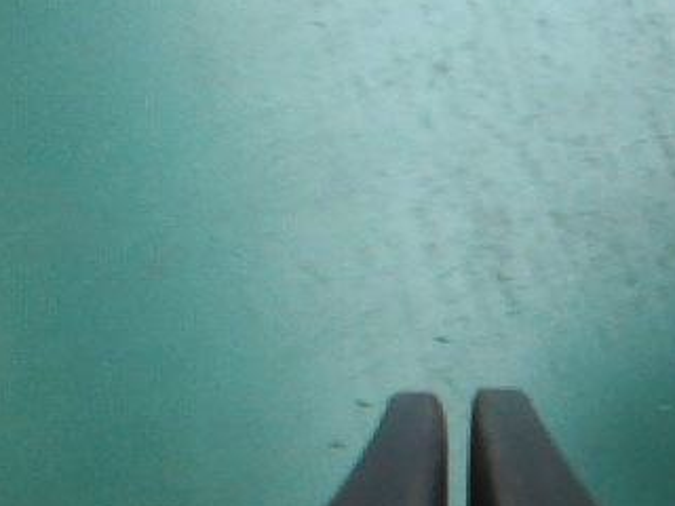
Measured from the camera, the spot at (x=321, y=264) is 33.3 centimetres away.
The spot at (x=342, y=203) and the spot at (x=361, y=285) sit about 2.9 centimetres from each other.
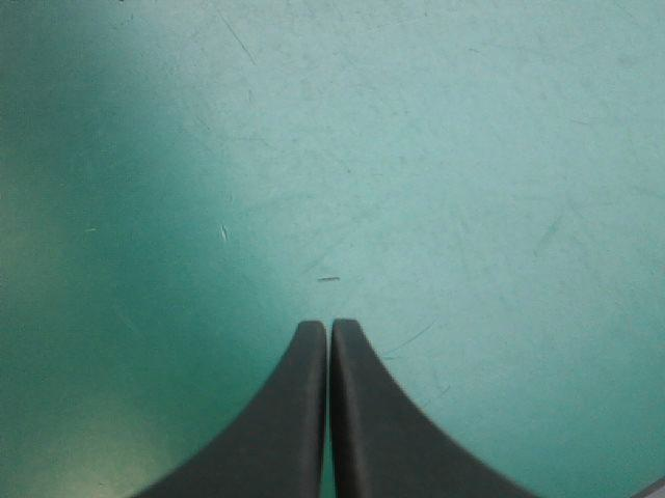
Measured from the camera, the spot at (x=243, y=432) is 7.3 centimetres away.
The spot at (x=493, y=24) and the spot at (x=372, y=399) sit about 22.7 centimetres from each other.
